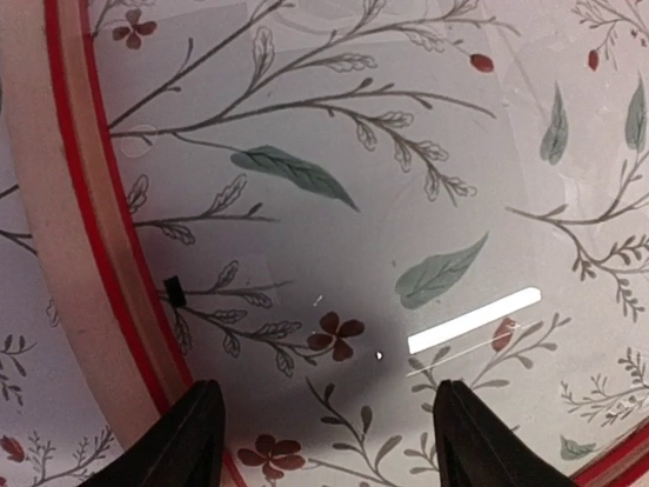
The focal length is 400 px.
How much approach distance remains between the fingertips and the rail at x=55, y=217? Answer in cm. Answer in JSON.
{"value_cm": 0.6}
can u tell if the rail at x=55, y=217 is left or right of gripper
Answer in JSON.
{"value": "left"}
